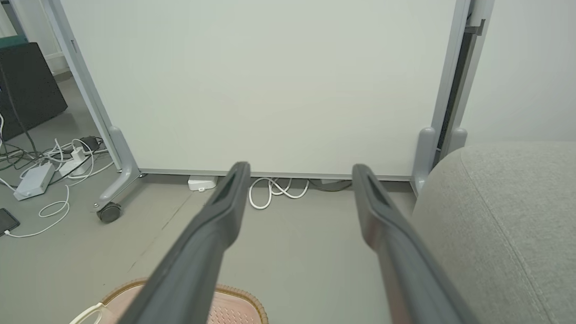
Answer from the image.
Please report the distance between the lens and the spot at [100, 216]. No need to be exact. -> 80 centimetres
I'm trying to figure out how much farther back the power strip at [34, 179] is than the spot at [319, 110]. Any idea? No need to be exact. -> 36 centimetres
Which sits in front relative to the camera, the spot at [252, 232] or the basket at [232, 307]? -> the basket at [232, 307]
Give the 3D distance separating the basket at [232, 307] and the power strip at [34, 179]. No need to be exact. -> 112 centimetres
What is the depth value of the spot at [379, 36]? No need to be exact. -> 56 centimetres
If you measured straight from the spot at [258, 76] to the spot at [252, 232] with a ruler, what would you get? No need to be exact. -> 43 centimetres
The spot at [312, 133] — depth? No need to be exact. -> 73 centimetres
